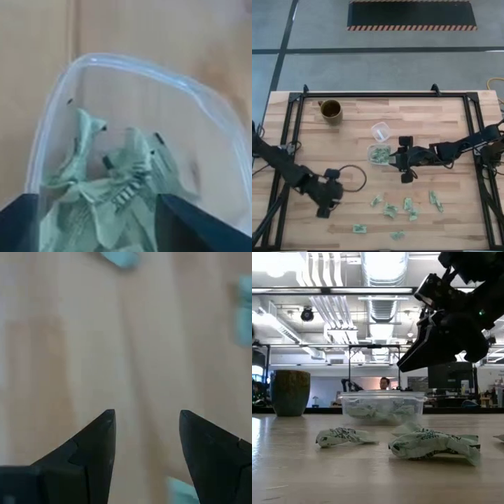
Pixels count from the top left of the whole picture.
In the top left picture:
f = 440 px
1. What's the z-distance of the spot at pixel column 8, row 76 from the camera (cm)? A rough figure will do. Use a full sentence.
Measured from the camera, the spot at pixel column 8, row 76 is 23 cm away.
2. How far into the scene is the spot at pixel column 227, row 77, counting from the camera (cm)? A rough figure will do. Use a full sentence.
The distance from the camera to the spot at pixel column 227, row 77 is 31 cm.
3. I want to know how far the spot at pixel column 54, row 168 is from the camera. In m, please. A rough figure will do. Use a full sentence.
The camera sees the spot at pixel column 54, row 168 at a depth of 0.20 m.
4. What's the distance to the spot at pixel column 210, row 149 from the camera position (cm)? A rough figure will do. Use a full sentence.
The distance between the lens and the spot at pixel column 210, row 149 is 27 cm.
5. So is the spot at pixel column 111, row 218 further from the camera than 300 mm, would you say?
no
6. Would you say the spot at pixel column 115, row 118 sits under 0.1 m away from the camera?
no
